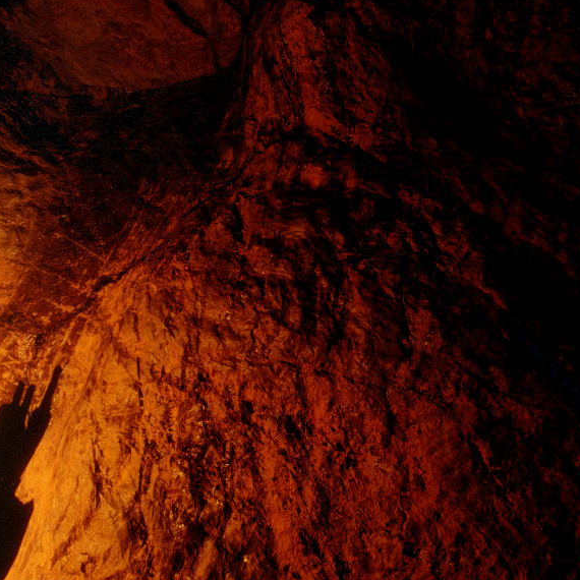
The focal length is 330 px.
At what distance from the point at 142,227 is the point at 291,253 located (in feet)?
5.13

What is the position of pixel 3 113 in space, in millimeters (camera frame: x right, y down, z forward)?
(-2593, -1594, 2912)

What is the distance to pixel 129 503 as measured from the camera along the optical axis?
1474mm

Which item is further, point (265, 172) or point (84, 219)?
point (84, 219)

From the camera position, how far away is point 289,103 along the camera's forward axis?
66.8 inches

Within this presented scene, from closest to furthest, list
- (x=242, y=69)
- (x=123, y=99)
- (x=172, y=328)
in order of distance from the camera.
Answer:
(x=172, y=328) → (x=242, y=69) → (x=123, y=99)

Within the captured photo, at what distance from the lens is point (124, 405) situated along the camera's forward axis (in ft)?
5.35

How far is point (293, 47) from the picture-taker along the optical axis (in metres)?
1.54

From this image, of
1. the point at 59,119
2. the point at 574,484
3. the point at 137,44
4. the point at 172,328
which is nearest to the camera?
the point at 574,484

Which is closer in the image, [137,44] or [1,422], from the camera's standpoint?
[1,422]

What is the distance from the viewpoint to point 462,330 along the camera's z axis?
1.28m

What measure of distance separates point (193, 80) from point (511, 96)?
2.35 m

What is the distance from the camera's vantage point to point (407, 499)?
1224mm

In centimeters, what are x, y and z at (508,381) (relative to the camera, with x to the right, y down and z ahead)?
(79, 33, 119)

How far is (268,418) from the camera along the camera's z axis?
1.46 metres

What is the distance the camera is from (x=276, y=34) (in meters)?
1.59

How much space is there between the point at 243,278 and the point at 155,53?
228 cm

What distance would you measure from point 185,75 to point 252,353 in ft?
8.26

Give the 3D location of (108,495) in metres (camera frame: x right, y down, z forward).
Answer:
(-0.86, 0.97, 1.50)

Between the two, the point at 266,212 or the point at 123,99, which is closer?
the point at 266,212

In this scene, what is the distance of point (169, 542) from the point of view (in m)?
1.39

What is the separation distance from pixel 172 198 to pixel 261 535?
222cm

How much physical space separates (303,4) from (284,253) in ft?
3.58
